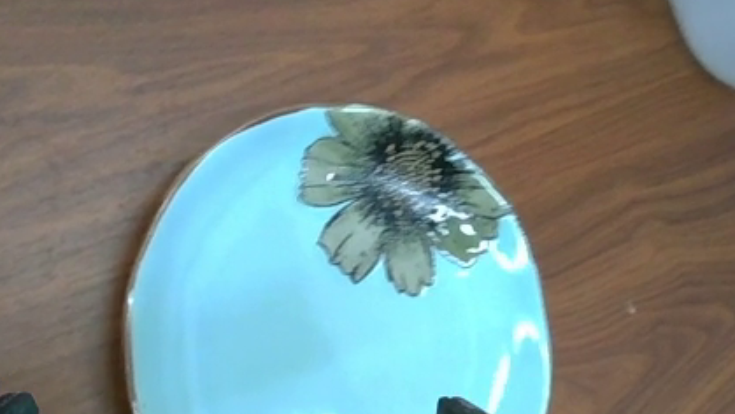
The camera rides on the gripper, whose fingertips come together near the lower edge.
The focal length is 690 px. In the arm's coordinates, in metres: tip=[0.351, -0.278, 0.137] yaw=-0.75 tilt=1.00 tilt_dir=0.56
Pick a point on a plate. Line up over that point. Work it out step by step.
Plate: pixel (337, 274)
Going straight down, the gripper lands at: (138, 397)
Offset right in the picture ≈ 0.087 m
Offset up in the picture ≈ 0.051 m
Picture right, in the arm's axes = (cos(yaw), sin(yaw)) = (cos(-0.75), sin(-0.75)) = (0.732, -0.682)
Picture up, in the arm's axes = (-sin(yaw), cos(yaw)) = (0.682, 0.732)
Move = offset right * picture right + offset up * picture up = 0.087 * (0.732, -0.682) + 0.051 * (0.682, 0.732) = (0.098, -0.022) m
Goal = tip + move = (0.351, -0.278) + (0.098, -0.022) = (0.449, -0.300) m
Length of the move = sqrt(0.098^2 + (-0.022)^2) = 0.100 m
Lined up already (within 0.02 m)? 0.100 >= 0.02, so no
